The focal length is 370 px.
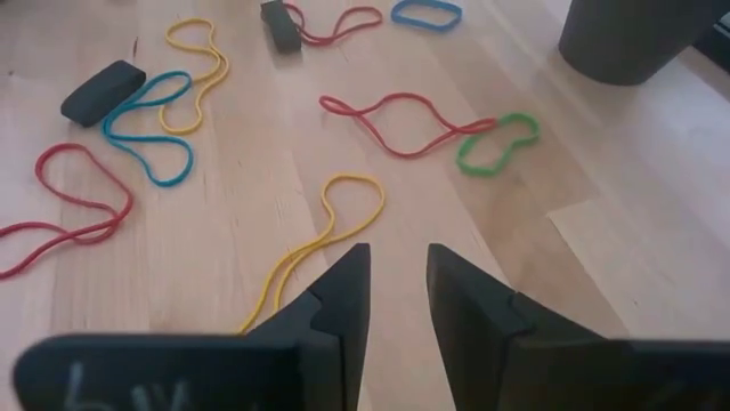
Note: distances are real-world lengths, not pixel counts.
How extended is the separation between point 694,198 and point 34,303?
1.310 feet

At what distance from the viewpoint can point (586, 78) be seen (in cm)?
31.1

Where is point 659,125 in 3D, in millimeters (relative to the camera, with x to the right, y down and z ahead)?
(229, -62, 284)

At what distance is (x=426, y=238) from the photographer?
0.221 m

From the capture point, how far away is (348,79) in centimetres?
29.6

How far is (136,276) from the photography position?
199mm

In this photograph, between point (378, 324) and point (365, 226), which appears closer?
point (378, 324)

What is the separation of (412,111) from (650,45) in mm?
182

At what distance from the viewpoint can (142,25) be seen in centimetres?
32.2

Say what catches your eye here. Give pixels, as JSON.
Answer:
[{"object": "yellow band", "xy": [327, 238]}]

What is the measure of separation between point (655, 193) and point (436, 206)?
0.152 meters

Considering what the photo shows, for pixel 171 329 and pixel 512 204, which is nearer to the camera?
pixel 171 329

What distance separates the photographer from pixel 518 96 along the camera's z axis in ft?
0.966

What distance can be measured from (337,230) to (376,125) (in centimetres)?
9.2

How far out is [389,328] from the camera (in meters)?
0.191

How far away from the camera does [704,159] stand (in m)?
0.266

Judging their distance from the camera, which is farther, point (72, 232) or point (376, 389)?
point (72, 232)

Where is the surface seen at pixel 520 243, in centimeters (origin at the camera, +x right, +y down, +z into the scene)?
(9.4, 2.3, 22.2)
